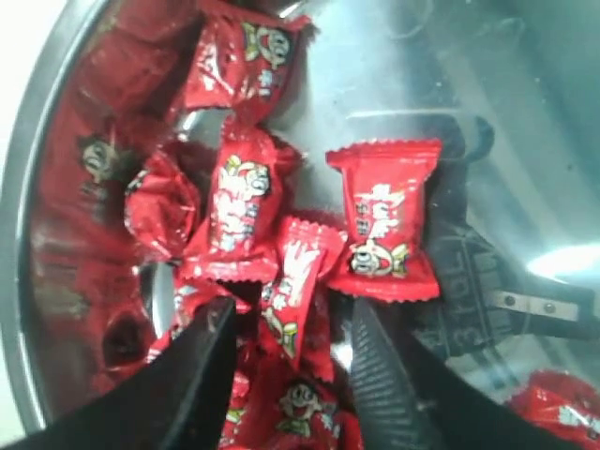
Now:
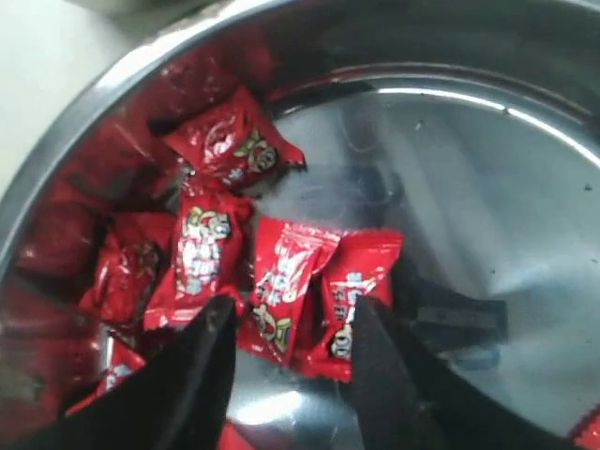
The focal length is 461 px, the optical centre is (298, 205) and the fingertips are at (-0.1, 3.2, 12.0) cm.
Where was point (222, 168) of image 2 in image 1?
[250, 81]
